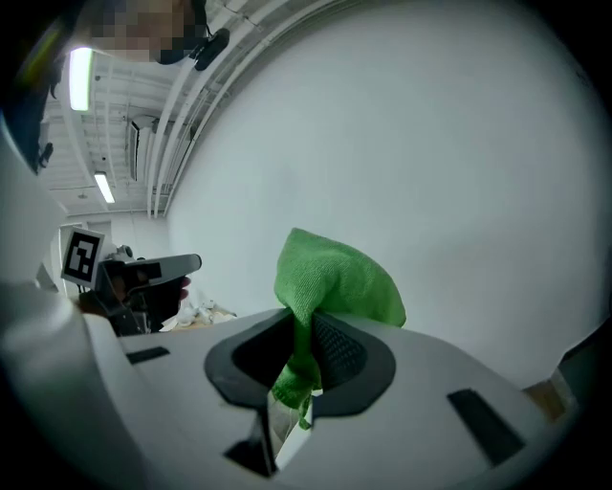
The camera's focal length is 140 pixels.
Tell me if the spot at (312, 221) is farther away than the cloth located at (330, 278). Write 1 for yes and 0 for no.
1
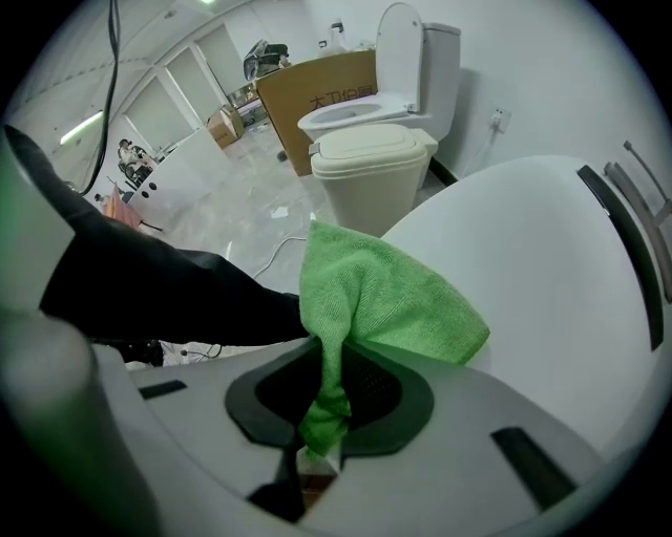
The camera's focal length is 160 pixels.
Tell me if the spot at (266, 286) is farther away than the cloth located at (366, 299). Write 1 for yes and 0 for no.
1
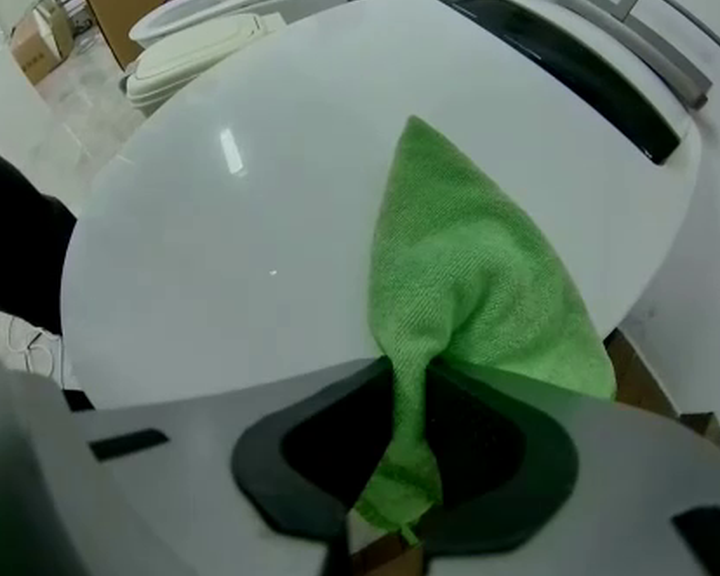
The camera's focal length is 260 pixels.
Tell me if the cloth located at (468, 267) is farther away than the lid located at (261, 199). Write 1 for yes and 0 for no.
0
